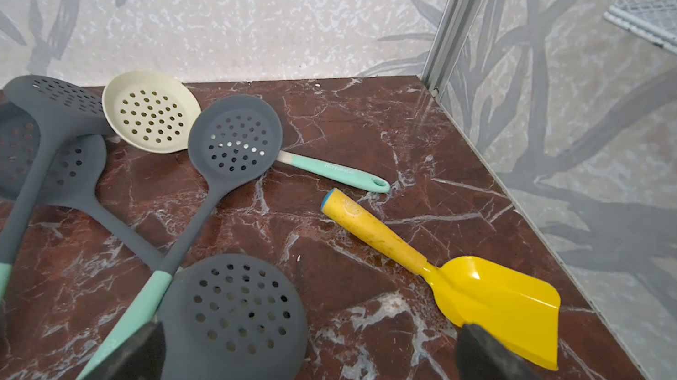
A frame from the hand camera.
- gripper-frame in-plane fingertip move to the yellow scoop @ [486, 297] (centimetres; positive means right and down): [14.3, 11.6]
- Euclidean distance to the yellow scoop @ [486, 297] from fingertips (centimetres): 21.7
